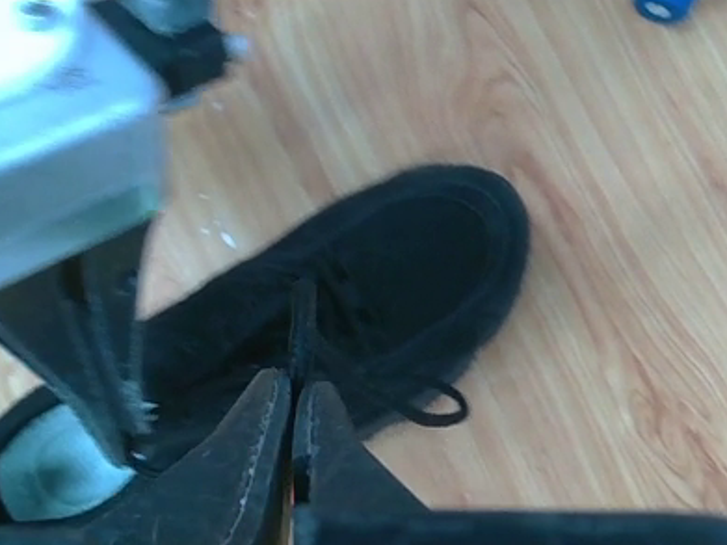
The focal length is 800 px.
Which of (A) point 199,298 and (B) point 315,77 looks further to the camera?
(B) point 315,77

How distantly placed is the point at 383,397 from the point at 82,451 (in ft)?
0.46

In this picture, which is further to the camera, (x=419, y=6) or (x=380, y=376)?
(x=419, y=6)

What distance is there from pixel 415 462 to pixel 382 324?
0.327 feet

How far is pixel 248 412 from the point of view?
0.12m

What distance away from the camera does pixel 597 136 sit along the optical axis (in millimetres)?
400

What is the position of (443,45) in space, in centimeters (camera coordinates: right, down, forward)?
(4.0, -11.5, 41.0)

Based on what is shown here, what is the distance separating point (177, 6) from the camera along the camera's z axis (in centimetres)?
12.5

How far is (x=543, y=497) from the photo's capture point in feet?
1.28

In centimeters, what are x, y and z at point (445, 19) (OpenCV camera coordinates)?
(4.1, -12.8, 41.1)

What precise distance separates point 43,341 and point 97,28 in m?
0.11

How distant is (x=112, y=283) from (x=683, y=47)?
318 mm

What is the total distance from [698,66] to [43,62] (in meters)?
0.36

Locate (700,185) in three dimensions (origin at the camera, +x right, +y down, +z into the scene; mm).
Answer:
(163, -42, 395)

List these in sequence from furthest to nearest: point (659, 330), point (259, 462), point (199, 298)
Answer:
point (659, 330) > point (199, 298) > point (259, 462)

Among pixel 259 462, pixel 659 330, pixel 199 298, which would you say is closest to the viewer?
pixel 259 462

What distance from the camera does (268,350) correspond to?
0.32 metres

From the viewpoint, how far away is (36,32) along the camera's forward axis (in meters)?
0.12

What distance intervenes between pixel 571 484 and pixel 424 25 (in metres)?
0.24

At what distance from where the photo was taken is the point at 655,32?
40.2 centimetres

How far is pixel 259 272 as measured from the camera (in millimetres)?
330

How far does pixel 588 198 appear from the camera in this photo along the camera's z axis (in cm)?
39.9

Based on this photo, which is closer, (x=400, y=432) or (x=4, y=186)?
(x=4, y=186)
